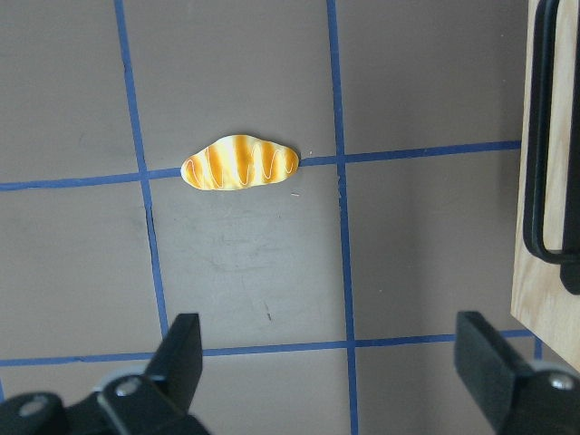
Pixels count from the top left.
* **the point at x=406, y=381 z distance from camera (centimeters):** 56
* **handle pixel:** x=544, y=136
